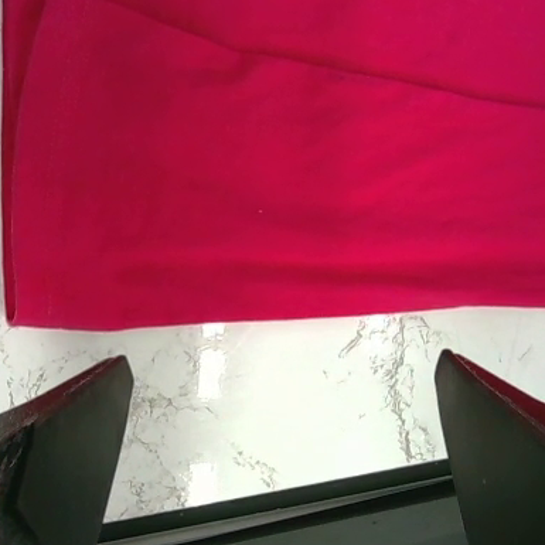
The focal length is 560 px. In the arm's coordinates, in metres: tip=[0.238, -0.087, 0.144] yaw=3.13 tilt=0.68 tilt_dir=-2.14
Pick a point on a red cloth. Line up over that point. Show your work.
Red cloth: at (245, 138)
Going straight down, the gripper lands at: (175, 256)
Gap right in the picture ≈ 0.036 m
Gap up in the picture ≈ 0.054 m
Picture right, in the arm's axes = (cos(yaw), sin(yaw)) = (cos(3.13), sin(3.13)) = (-1.000, 0.012)
Picture up, in the arm's axes = (-sin(yaw), cos(yaw)) = (-0.012, -1.000)
Move = gap right × picture right + gap up × picture up = 0.036 × (-1.000, 0.012) + 0.054 × (-0.012, -1.000) = (-0.037, -0.054) m
Target = tip + move = (0.238, -0.087) + (-0.037, -0.054) = (0.201, -0.141) m
Distance to move = √((-0.037)² + (-0.054)²) = 0.065 m
Lined up before the move (within 0.02 m)? 0.065 ≥ 0.02, so no
